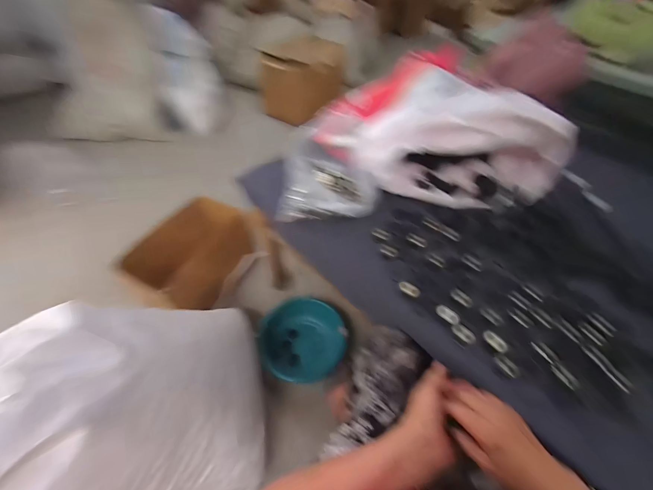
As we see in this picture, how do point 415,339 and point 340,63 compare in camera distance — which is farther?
point 340,63

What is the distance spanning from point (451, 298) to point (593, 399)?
0.223m

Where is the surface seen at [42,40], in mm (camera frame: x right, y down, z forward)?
(-1687, -1212, 1666)

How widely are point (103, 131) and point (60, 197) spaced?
1.457ft

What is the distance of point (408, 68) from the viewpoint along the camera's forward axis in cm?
79.0

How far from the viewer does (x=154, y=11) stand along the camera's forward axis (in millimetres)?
1820

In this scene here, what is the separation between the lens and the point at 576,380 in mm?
408

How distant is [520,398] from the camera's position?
398 mm

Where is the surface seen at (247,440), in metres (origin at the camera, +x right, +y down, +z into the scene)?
(-0.171, 0.423, 0.606)

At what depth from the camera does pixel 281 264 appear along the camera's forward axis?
0.991 metres

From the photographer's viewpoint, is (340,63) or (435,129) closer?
(435,129)

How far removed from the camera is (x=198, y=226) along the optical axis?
3.398 feet

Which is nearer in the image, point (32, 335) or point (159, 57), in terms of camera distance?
point (32, 335)

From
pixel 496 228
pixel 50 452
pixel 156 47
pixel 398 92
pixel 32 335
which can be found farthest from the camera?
pixel 156 47

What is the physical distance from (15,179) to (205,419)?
1.597 meters

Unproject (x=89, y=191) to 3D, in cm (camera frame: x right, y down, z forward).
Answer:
(-134.0, -30.4, 158.4)

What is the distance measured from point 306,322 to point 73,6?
2.315 m

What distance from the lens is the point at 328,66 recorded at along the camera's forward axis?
6.168ft

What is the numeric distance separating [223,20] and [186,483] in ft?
8.332

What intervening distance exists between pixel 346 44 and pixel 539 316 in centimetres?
210.4

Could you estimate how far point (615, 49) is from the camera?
87.8 centimetres

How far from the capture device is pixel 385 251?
545 mm

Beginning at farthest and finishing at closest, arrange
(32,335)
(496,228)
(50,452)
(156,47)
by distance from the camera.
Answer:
(156,47) → (496,228) → (32,335) → (50,452)
